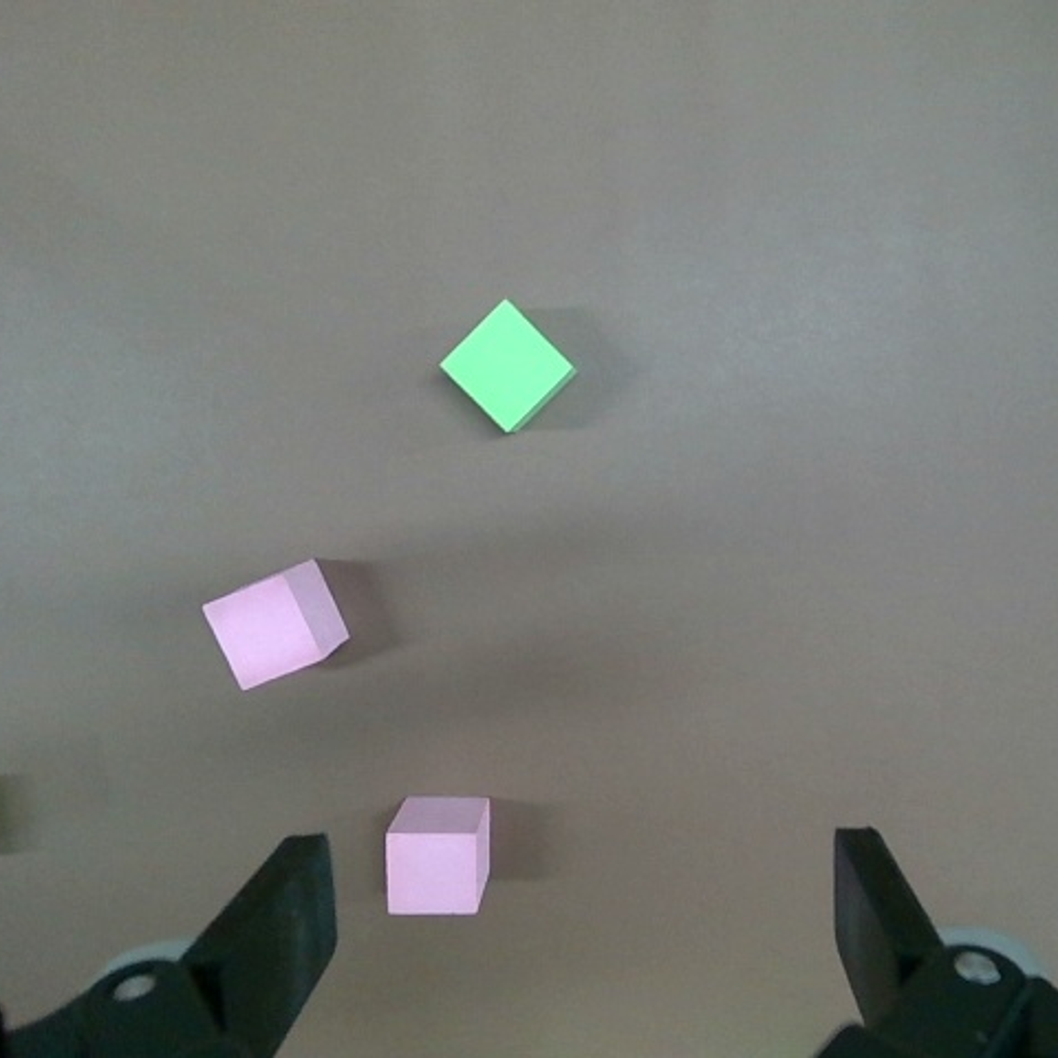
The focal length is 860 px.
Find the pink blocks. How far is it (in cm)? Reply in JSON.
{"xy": [439, 854], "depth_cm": 58.5}
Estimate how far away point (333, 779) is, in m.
0.639
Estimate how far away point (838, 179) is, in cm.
58.2
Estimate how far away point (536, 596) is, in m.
0.621
